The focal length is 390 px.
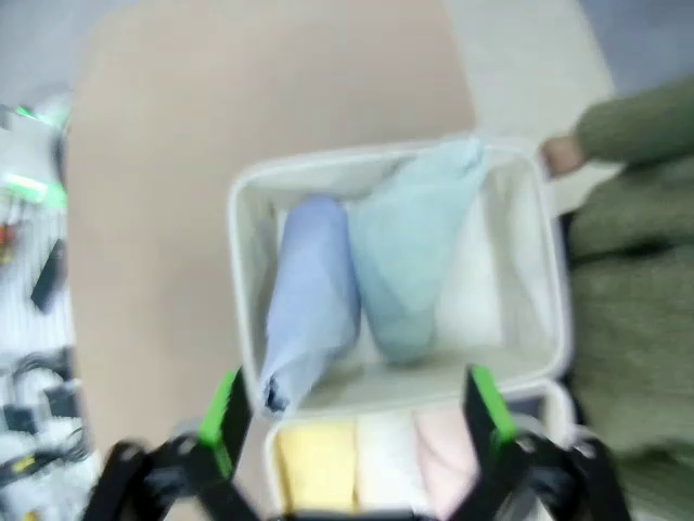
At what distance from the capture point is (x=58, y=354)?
0.60m

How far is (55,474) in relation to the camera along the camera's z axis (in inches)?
23.02

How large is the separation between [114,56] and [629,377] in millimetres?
827

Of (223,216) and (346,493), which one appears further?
(223,216)

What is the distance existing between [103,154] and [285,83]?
28.5 cm

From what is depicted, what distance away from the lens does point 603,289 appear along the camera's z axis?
377 mm

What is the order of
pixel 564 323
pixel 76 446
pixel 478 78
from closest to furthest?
pixel 564 323, pixel 76 446, pixel 478 78

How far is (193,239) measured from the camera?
466mm

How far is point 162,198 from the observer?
47.1 cm

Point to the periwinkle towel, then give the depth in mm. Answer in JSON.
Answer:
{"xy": [315, 293], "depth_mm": 334}

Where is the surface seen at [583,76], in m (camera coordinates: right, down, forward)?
(0.978, -0.811, 1.321)

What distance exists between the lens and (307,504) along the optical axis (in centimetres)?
34.0

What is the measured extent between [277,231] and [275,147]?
10.9 cm

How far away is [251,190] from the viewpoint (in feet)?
1.14

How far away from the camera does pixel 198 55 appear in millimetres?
483

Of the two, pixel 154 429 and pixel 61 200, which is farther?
pixel 61 200

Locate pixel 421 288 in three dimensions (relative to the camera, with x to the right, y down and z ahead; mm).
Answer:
(62, 17, 349)

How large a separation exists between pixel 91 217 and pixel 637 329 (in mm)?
689
